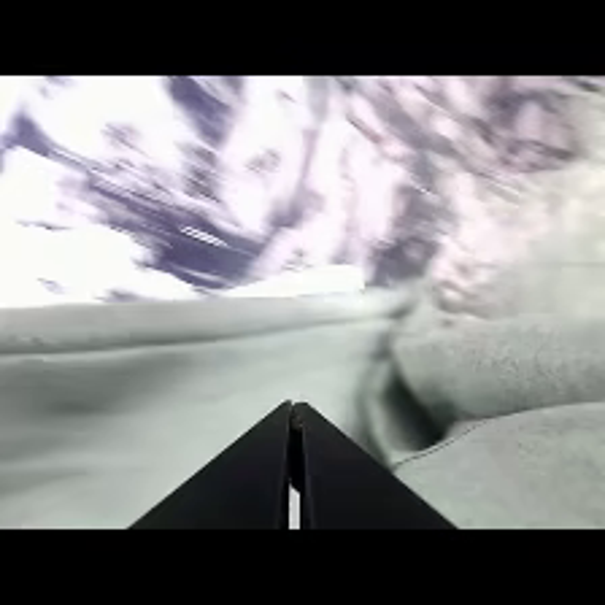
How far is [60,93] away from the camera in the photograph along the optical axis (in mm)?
259

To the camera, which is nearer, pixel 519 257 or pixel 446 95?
pixel 446 95

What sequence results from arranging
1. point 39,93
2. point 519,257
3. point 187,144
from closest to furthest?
point 39,93 → point 187,144 → point 519,257

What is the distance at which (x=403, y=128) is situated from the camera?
0.409 meters

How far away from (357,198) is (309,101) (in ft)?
0.216

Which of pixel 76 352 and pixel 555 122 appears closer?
pixel 76 352

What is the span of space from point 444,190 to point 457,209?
0.021 meters

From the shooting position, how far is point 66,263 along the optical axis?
0.270 m

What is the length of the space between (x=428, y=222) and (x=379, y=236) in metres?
0.049

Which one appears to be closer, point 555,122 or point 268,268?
point 268,268

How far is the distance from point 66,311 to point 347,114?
20.2 cm

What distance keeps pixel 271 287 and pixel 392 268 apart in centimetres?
10.4

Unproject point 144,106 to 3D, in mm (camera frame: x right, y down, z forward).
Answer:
(-61, -91, 286)

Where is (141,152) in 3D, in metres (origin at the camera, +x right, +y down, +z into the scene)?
(-0.063, -0.072, 0.289)

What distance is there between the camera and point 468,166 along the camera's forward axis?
0.460 meters

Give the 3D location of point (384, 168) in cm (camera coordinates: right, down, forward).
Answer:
(6.3, -9.0, 40.4)

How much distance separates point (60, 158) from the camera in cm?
26.3

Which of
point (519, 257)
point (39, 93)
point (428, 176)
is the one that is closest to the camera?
point (39, 93)

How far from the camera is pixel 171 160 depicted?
0.300 m

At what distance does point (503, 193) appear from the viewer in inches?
19.47

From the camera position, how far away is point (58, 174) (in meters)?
0.263

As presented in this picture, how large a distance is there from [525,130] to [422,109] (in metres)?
0.132

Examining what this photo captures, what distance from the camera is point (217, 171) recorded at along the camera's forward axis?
0.319 metres
